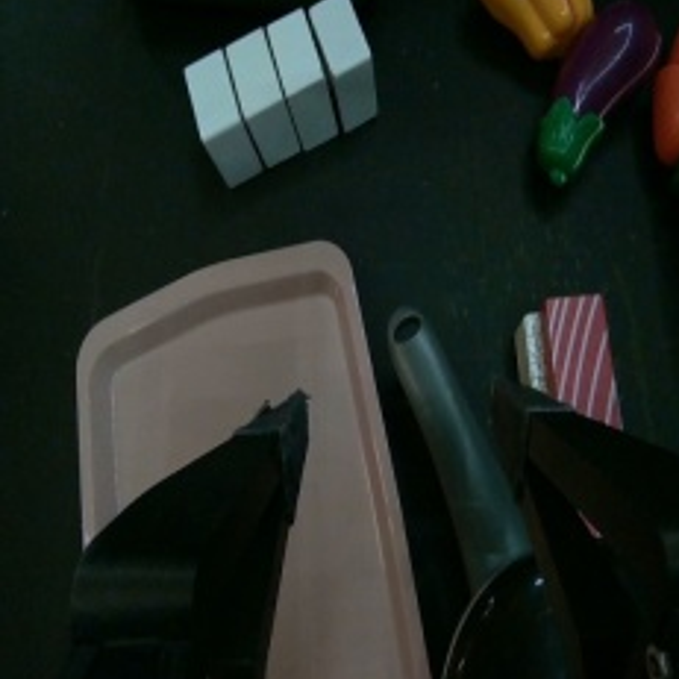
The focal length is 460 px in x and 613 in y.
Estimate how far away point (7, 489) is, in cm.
24.0
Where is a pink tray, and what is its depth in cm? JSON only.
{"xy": [207, 418], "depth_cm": 23.9}
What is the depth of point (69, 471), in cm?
24.0
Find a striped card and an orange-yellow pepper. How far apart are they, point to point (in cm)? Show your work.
Striped card: at (586, 345), depth ≈ 19.9 cm
Orange-yellow pepper: at (533, 4), depth ≈ 23.7 cm
Offset across the image ≈ 13.3 cm
Depth offset = 23.7 - 19.9 = 3.8 cm
Total distance = √(offset across the image² + depth offset²) = √(13.3² + 3.8²) = 13.8 cm
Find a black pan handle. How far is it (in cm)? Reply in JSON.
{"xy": [445, 418], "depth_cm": 19.2}
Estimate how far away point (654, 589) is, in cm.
7.3
